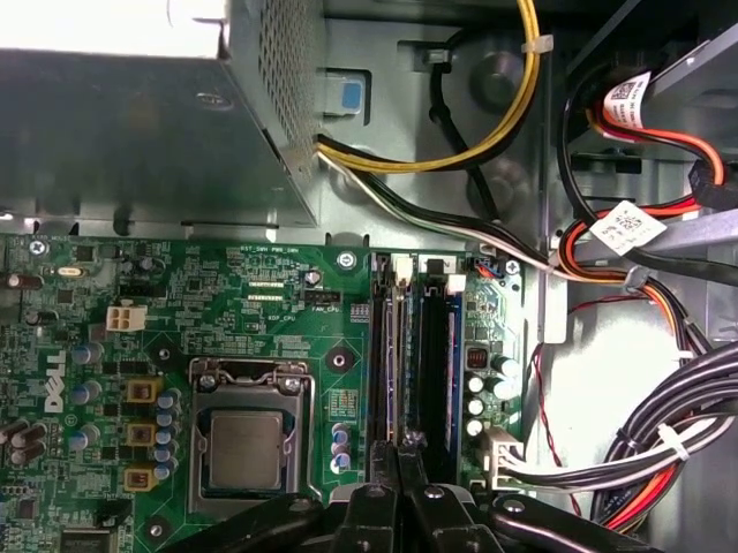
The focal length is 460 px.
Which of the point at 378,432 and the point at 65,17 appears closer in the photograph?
the point at 65,17

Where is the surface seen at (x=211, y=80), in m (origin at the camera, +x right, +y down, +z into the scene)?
(-0.022, -0.029, 0.064)

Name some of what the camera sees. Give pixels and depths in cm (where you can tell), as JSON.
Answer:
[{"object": "green motherboard", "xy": [105, 265], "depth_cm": 19.6}, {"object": "metal power supply box", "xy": [140, 128], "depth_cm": 8.4}, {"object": "yellow cable", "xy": [533, 81]}]

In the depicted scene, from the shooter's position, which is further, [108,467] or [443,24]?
[443,24]

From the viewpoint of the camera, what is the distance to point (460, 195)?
211 millimetres

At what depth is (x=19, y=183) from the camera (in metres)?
0.136

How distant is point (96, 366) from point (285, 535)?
5.69 inches

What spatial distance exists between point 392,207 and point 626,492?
0.441 feet

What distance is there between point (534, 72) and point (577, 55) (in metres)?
0.078

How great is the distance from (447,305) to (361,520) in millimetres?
109

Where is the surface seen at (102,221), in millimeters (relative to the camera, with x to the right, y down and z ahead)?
(-120, -28, 204)

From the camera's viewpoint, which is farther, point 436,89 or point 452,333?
point 436,89

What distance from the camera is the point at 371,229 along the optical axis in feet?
0.687

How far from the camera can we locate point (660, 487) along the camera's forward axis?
14.8 centimetres

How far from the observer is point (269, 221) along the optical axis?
0.194m

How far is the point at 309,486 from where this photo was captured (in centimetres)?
19.3

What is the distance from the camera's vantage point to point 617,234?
135mm

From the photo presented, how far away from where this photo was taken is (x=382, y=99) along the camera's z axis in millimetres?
213
